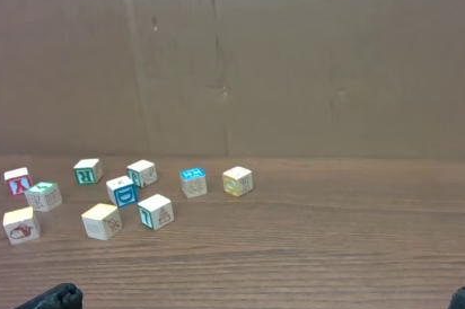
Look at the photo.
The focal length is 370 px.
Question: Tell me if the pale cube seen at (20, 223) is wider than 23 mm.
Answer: yes

